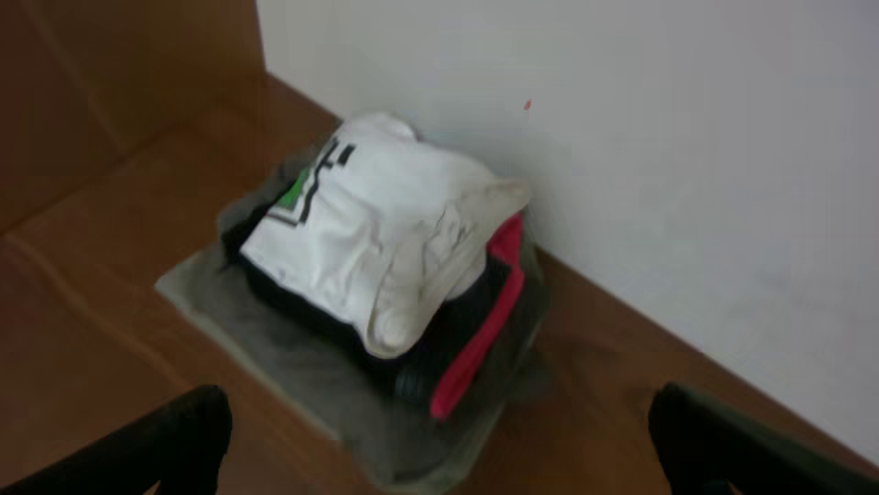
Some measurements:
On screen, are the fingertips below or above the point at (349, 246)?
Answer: The fingertips appear below the point at (349, 246) in the photo.
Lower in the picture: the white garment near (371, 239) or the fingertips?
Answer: In the picture, the fingertips appear lower than the white garment near (371, 239).
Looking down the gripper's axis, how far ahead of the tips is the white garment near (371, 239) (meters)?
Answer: Looks like 0.27 meters.
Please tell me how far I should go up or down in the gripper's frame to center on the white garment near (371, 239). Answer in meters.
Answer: You'd move 0.09 meters down.
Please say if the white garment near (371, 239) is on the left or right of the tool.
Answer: Left!
